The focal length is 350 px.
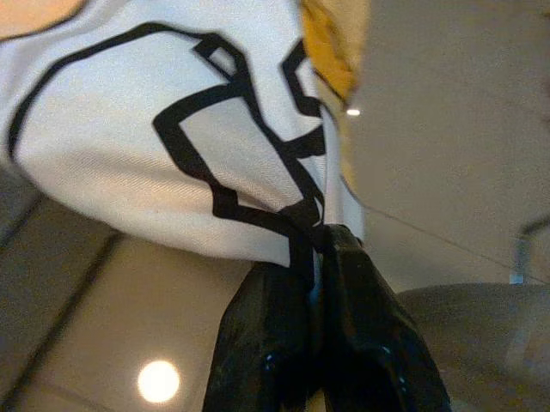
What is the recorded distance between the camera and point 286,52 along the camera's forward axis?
11.1 cm

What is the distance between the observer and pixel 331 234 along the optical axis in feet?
0.261

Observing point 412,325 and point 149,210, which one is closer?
point 412,325

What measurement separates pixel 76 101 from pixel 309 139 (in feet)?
0.209

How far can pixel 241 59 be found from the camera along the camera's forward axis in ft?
0.347

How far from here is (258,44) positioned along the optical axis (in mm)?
111

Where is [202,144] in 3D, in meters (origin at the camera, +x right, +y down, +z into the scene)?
(-0.018, -0.015, 0.083)

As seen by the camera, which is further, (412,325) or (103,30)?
(103,30)

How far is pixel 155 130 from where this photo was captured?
0.279ft

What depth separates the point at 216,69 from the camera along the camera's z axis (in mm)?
100

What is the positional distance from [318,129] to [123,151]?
53 mm

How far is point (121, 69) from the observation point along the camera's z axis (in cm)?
9.5

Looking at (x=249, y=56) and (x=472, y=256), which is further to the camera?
(x=472, y=256)

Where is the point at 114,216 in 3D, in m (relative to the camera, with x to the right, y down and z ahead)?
(-0.042, 0.003, 0.088)

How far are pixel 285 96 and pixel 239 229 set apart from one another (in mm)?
46

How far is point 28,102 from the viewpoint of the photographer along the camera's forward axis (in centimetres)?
9.7

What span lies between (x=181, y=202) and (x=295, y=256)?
1.17 inches
